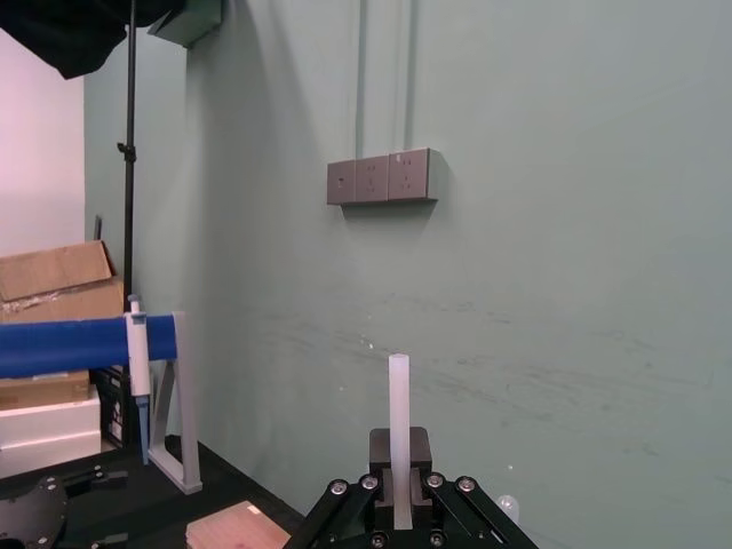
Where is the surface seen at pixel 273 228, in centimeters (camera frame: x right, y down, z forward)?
(-24.8, -13.8, 115.8)

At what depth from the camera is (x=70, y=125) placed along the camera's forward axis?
2.378 meters

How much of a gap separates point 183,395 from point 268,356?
47.6 centimetres

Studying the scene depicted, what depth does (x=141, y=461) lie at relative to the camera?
0.780m

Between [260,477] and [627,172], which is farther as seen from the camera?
[260,477]

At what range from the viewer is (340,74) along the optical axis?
0.972 metres

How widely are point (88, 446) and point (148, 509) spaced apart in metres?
1.241

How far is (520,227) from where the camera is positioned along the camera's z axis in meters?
0.696

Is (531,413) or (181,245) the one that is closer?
(531,413)

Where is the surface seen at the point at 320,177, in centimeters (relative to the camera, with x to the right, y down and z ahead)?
(-11.3, -23.7, 102.5)

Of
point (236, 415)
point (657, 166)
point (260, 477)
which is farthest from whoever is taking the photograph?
point (236, 415)

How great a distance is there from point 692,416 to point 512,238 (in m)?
0.331

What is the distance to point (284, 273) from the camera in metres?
1.130

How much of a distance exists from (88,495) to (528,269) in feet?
2.453

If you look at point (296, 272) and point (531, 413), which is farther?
point (296, 272)

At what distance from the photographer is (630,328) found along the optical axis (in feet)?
1.942

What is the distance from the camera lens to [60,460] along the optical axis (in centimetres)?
157.5

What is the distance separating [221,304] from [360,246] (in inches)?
24.11

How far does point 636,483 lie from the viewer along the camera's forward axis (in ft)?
1.933

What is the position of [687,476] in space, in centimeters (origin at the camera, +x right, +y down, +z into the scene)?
(39.1, 24.0, 55.0)

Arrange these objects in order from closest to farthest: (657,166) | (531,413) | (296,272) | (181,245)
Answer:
(657,166) < (531,413) < (296,272) < (181,245)

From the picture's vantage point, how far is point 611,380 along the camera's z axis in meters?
0.609

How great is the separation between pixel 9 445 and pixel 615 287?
1863 millimetres
